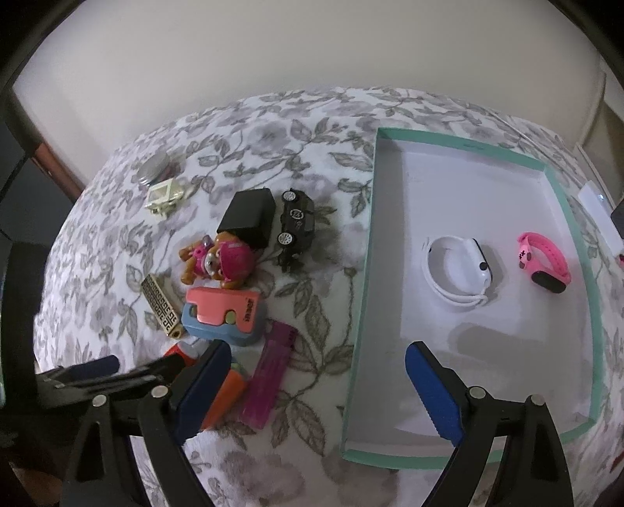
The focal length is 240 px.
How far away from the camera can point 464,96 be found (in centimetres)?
28.5

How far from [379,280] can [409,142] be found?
166 mm

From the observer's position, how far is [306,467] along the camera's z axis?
12.7 centimetres

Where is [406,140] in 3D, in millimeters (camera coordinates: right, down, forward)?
(99, -148, 220)

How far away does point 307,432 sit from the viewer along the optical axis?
0.139 metres

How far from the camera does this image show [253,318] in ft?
0.529

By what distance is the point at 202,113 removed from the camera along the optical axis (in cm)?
41.5

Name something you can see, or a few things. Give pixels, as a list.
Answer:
- white band (458, 269)
- green tray (578, 241)

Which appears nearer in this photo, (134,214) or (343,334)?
(343,334)

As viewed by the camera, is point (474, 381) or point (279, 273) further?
point (279, 273)

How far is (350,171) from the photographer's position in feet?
0.766

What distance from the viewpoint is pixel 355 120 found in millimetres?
273

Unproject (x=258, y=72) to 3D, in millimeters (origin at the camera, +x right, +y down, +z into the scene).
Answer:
(-117, -409, 347)

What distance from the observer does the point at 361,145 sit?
0.250 m

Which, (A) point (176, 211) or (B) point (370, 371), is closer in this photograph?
(B) point (370, 371)

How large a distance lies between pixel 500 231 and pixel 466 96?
1.074ft

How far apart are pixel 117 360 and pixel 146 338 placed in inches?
1.63

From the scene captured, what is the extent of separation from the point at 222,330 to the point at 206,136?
362mm
